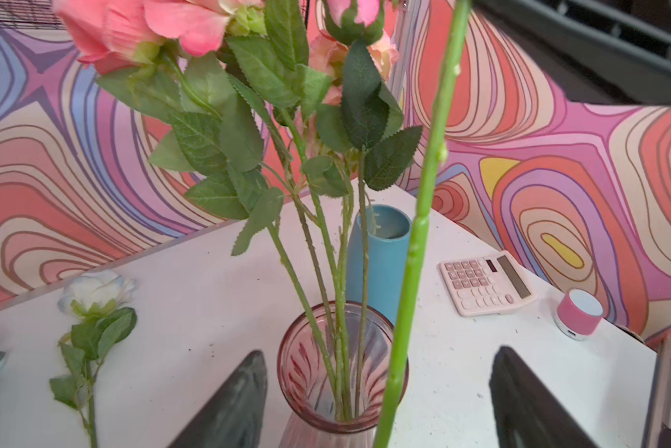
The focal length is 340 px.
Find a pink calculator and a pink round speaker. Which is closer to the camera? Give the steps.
Pink calculator: pixel (488, 281), depth ≈ 63.5 cm
Pink round speaker: pixel (578, 313), depth ≈ 56.6 cm
Depths: 56.6 < 63.5
Closer to the camera: pink round speaker
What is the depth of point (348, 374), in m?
0.287
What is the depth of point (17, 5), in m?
0.401
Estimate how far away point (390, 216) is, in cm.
43.8
